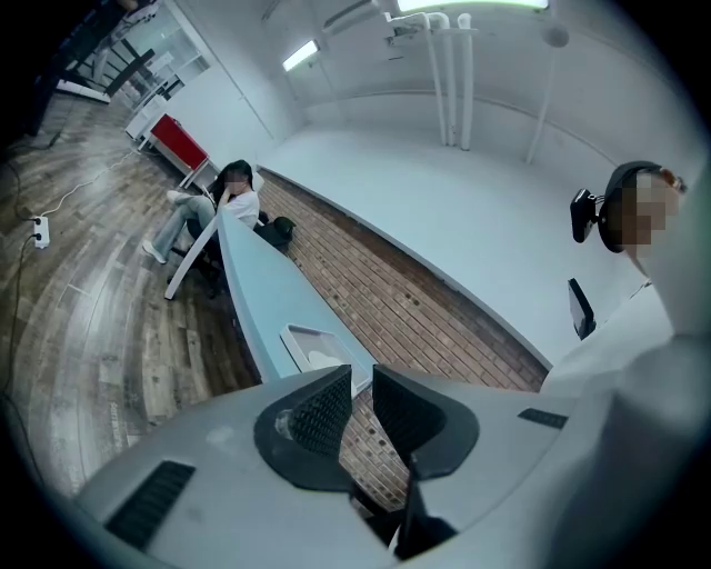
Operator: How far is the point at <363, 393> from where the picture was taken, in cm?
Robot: Approximately 93.0 centimetres
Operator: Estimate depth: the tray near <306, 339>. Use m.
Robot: Approximately 0.466 metres
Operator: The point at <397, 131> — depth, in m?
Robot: Approximately 1.747 metres
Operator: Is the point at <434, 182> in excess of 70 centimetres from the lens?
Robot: Yes
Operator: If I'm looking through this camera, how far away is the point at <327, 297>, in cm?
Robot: Approximately 127.3 centimetres
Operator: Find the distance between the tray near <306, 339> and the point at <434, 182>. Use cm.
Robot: Approximately 149.0 centimetres
